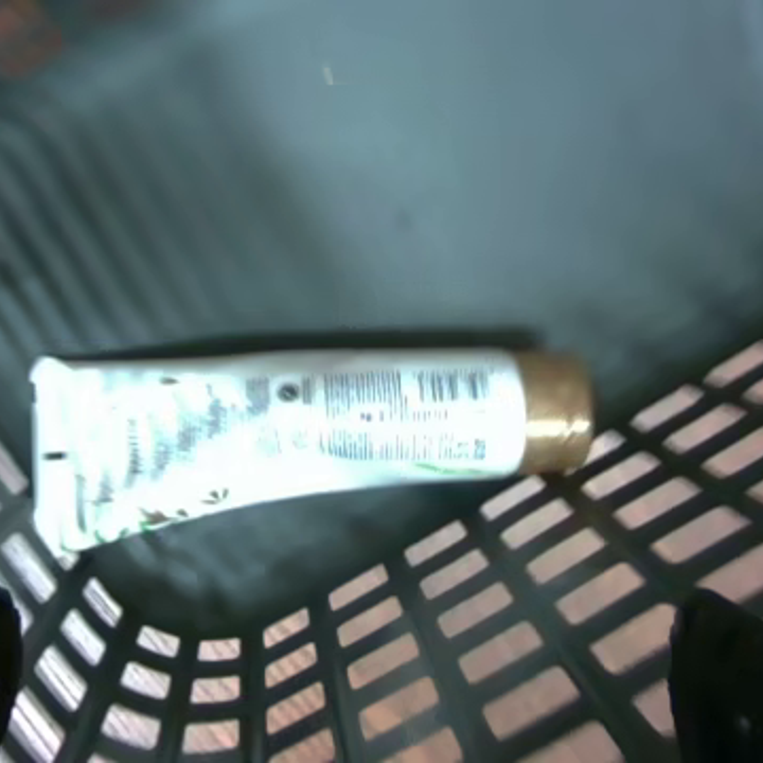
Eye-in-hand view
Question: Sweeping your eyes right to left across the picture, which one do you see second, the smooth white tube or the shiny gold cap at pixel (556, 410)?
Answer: the smooth white tube

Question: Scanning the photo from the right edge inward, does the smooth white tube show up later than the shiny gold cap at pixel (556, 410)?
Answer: yes

